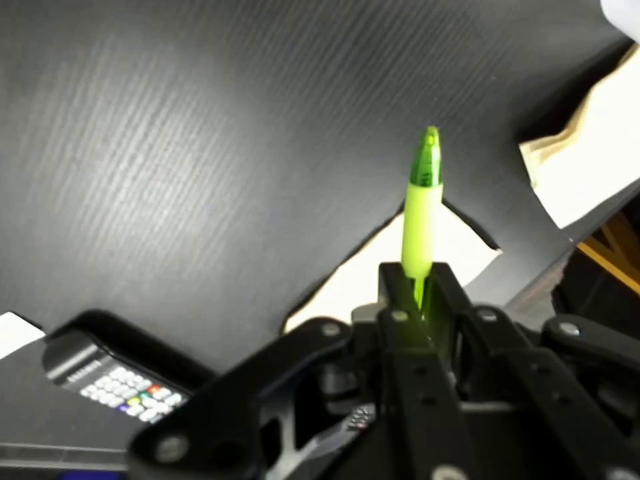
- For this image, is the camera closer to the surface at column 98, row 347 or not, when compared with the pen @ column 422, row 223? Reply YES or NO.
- NO
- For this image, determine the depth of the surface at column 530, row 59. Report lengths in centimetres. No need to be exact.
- approx. 27cm
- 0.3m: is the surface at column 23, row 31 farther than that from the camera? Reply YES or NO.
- NO
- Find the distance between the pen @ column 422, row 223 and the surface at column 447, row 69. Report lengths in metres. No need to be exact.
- approx. 0.14m
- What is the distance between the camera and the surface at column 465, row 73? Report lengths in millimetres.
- approx. 264mm
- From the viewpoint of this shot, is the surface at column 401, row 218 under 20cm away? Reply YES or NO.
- NO
